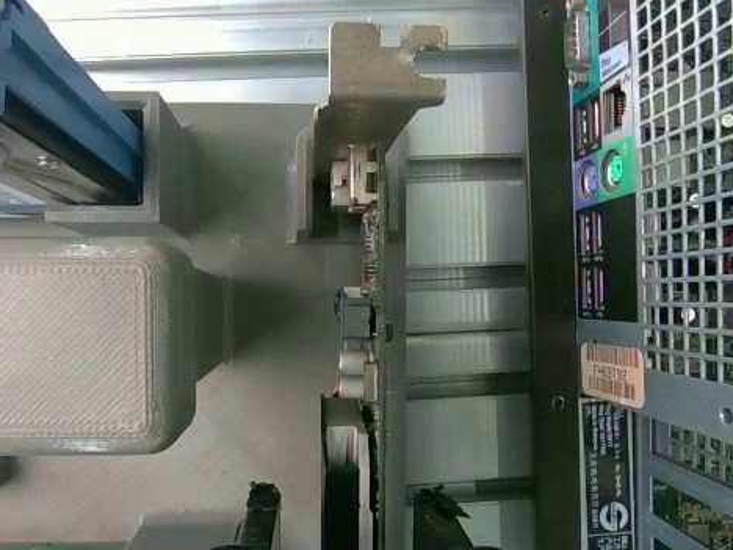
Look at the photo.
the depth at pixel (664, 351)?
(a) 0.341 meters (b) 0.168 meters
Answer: b
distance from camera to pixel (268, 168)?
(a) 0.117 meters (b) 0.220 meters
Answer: b
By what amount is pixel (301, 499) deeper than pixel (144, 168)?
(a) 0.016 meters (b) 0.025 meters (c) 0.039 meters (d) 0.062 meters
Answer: c
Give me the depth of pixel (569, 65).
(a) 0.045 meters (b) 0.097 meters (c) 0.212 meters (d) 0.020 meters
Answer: c
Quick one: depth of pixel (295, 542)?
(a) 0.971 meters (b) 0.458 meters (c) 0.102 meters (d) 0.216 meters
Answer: d
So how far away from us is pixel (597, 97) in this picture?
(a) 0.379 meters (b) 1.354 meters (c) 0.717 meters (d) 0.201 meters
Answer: d
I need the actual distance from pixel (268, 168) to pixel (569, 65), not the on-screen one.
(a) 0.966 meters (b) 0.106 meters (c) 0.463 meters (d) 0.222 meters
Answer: b
